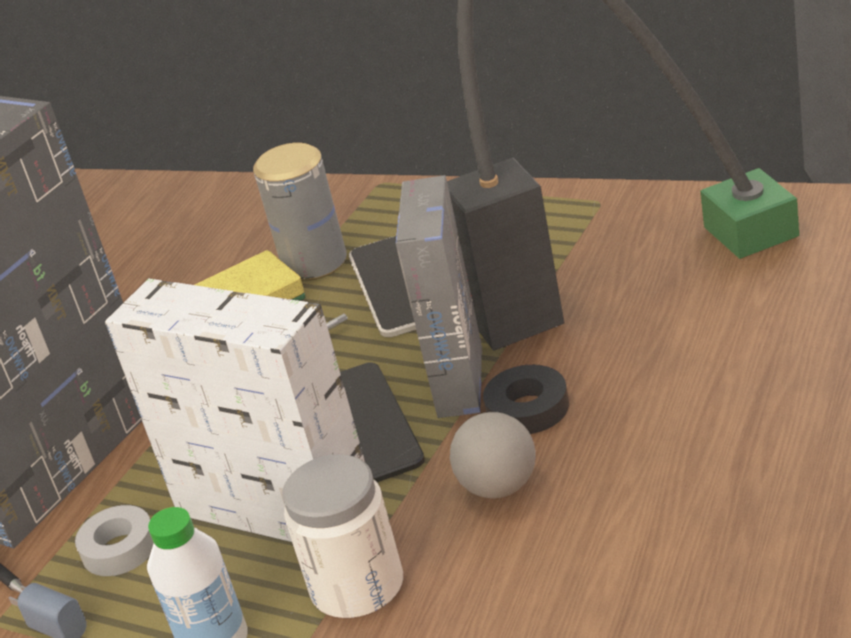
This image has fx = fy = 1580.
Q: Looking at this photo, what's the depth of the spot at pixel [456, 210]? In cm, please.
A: Looks like 133.7 centimeters.
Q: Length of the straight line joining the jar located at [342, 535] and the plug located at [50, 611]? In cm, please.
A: 24.1 centimeters
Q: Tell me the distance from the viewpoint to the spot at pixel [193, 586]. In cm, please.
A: About 110.7 centimeters.
